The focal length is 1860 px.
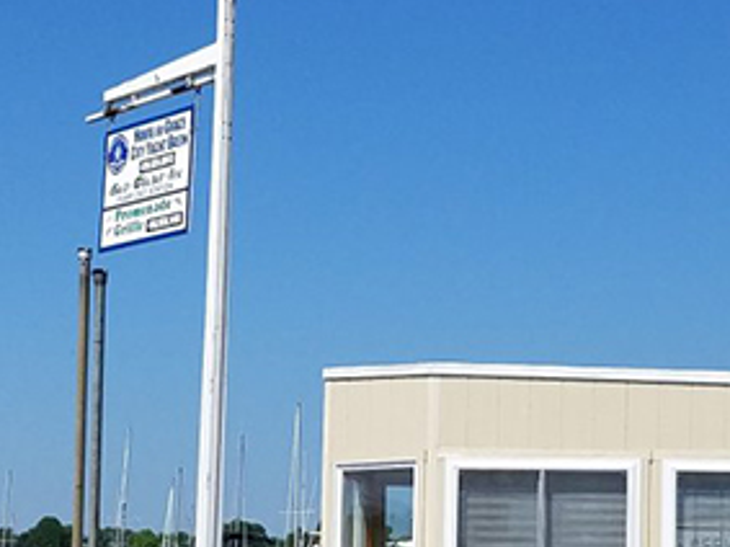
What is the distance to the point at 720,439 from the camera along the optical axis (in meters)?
13.5

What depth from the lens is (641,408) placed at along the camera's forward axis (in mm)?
13587

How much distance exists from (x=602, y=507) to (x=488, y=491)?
0.83 meters

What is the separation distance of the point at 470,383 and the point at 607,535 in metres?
1.48

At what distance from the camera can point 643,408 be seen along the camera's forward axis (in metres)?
13.6

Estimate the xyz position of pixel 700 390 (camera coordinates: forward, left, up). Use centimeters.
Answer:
(1354, -242, -85)

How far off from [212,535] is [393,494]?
4.79ft

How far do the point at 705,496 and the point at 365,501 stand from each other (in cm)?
257

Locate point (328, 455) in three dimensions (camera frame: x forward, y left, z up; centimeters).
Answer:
(1427, 28, -140)

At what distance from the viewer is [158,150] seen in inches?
578

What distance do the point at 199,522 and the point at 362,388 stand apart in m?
1.60

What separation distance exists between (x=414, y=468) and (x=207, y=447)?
1.54 meters

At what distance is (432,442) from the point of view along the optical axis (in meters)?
13.7

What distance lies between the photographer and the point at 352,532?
1407 centimetres

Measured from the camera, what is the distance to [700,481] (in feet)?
44.2

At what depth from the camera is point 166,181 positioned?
570 inches

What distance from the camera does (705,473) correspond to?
13.5m

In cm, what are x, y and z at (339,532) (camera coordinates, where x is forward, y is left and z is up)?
(1399, 19, -195)
